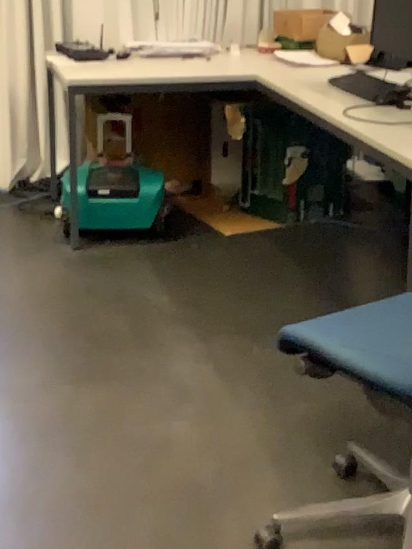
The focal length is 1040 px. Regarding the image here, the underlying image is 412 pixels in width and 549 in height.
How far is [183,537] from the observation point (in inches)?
99.0

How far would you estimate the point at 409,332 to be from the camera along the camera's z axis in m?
2.44

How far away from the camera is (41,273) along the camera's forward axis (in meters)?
4.16

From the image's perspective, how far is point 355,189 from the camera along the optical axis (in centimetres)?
471

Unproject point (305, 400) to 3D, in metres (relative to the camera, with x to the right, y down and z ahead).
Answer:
(0.30, 0.38, 3.19)

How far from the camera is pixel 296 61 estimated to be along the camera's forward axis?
15.2 ft

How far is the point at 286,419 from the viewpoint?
10.0ft

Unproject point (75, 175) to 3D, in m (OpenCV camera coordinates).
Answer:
(-0.57, -0.44, 4.61)

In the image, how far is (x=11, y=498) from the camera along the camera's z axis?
8.78 ft

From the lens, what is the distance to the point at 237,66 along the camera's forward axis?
447cm

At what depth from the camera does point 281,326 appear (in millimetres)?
2932

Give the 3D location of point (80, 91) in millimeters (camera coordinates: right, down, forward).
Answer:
(-571, -833, 4722)
